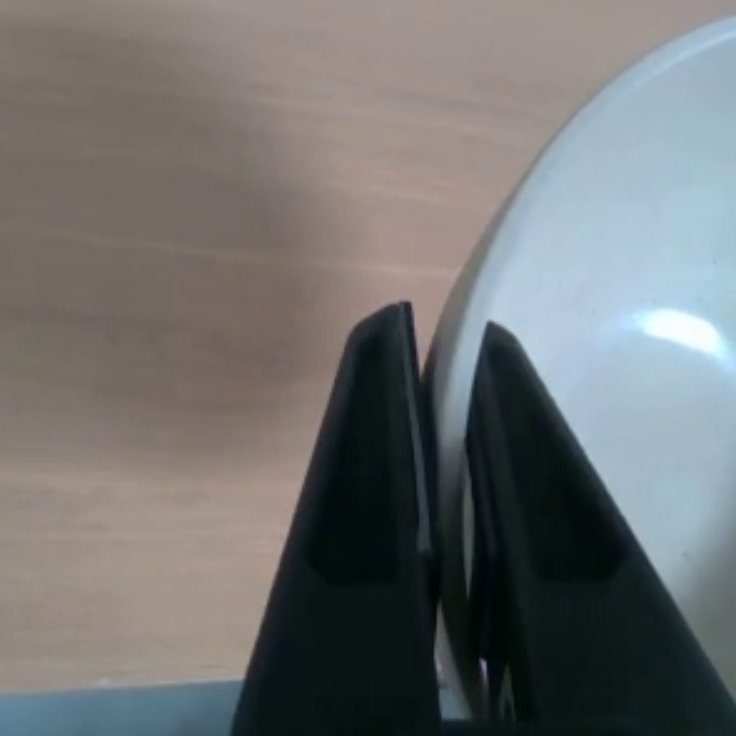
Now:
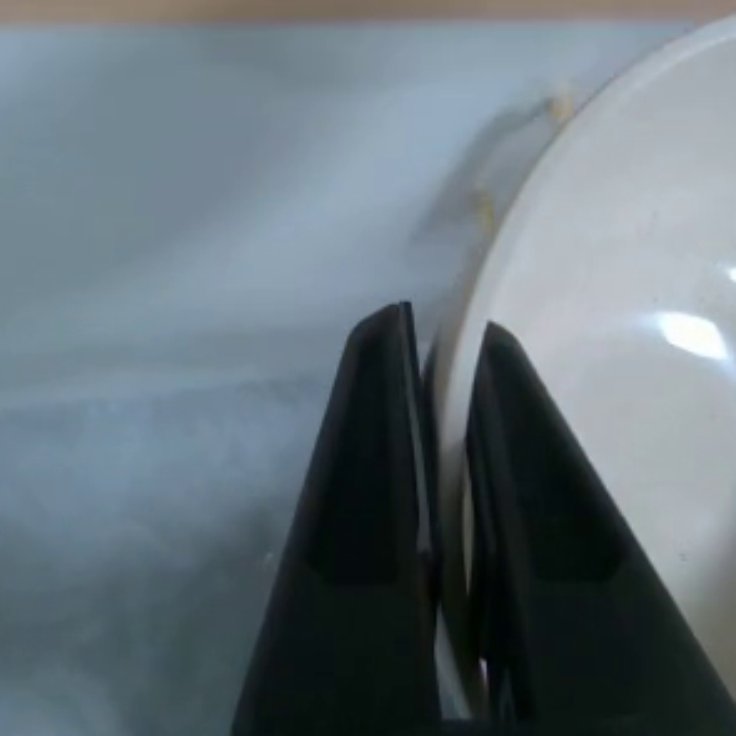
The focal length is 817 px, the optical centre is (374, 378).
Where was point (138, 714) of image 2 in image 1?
out of view
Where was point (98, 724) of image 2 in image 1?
out of view
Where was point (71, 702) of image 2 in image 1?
out of view
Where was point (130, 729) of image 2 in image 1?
out of view
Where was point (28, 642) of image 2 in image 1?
out of view
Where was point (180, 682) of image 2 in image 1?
out of view
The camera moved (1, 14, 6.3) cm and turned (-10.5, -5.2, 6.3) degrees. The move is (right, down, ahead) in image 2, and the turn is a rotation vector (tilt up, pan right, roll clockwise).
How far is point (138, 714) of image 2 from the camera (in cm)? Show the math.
Same point in image 1: out of view, so can't triangulate
Depth ~ 83.3 cm
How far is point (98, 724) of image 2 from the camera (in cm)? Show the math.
Same point in image 1: out of view, so can't triangulate
Depth ~ 82.4 cm
